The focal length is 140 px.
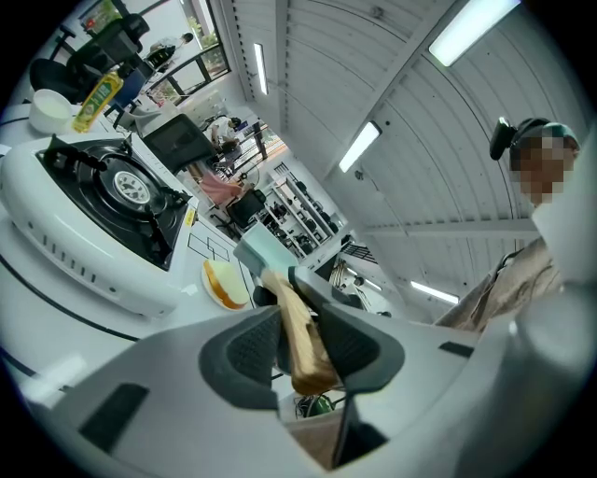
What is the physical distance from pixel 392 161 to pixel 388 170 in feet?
0.661

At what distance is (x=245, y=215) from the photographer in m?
2.788

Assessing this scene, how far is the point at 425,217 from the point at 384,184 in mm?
891

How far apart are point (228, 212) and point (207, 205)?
1.437 feet

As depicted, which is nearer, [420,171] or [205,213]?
[420,171]

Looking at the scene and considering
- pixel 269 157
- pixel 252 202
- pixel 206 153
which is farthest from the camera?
pixel 269 157

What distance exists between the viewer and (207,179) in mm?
2212

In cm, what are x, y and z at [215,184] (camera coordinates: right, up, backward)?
(-154.9, 99.6, -229.6)

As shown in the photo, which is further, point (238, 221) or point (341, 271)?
point (341, 271)

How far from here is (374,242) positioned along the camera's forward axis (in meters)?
3.712

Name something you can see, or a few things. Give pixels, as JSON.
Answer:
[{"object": "handle", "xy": [301, 341]}, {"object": "stove", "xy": [112, 186]}]

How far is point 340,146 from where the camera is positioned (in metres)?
2.408

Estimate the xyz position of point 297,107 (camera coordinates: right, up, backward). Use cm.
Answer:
(-3.4, 285.4, -243.1)

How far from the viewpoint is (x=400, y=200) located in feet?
6.884

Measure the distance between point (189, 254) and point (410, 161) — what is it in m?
2.375

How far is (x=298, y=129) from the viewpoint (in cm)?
304.6

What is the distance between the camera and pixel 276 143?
4277 mm

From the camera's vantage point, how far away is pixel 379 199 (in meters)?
2.482
